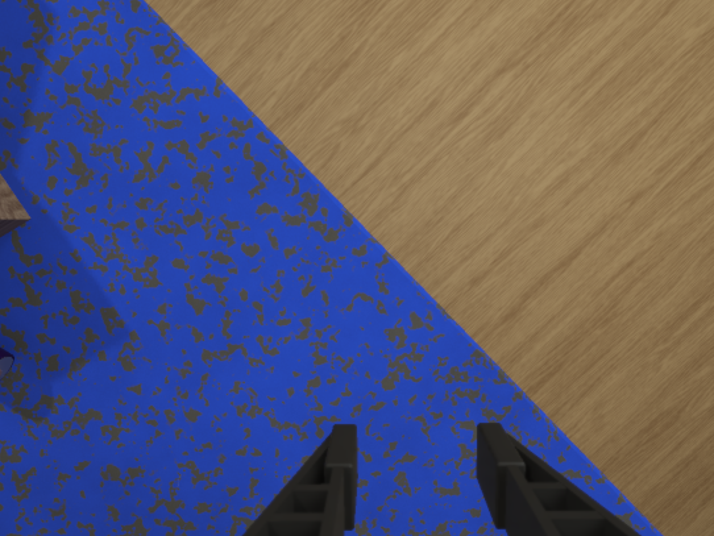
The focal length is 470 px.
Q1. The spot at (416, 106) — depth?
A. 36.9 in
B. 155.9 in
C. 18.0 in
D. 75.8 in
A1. A.

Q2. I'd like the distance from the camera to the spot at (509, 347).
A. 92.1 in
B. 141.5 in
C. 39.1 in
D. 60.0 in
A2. C.

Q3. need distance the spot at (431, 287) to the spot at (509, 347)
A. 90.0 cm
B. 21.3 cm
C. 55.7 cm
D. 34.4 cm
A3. B.

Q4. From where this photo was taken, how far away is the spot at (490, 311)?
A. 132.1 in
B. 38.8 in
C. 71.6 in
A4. B.

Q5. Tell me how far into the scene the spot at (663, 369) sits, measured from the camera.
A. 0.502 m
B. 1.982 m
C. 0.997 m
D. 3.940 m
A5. C.

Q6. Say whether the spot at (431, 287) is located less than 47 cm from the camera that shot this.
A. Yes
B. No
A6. B.

